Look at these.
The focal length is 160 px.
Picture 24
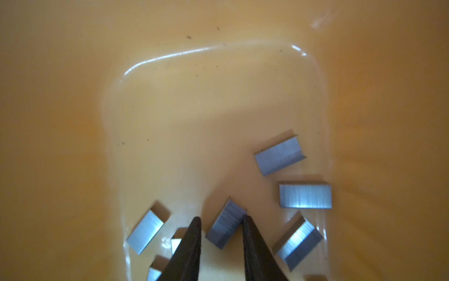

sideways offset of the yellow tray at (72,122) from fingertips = 81 millimetres to the left
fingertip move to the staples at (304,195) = 47 millimetres to the right, then 21 millimetres up, then 2 millimetres forward
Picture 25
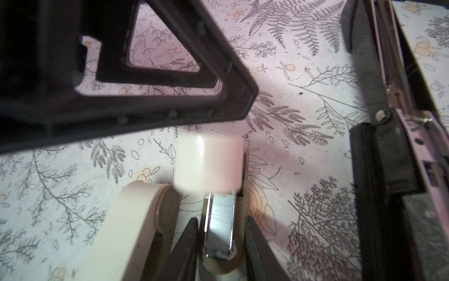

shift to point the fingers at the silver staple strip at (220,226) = 0 millimetres to the right, then 13 millimetres up
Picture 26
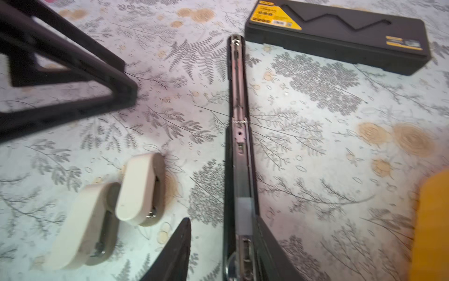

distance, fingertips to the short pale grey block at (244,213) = 39 millimetres
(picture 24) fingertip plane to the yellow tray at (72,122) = 20 millimetres
